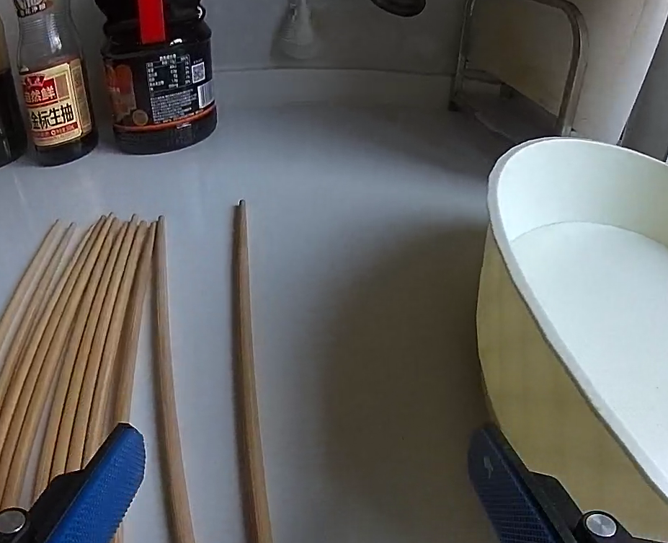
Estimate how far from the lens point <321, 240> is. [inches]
About 10.8 inches from the camera.
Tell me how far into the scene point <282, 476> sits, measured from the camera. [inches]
It's about 6.0 inches away.
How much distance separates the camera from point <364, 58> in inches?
18.5 inches, roughly.
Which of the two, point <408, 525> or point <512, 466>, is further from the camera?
Point <408, 525> is further.
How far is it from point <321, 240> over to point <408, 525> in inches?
Approximately 6.9 inches.
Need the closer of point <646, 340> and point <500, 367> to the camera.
Point <500, 367> is nearer the lens.
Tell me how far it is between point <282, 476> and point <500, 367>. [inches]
About 3.5 inches, straight-line.
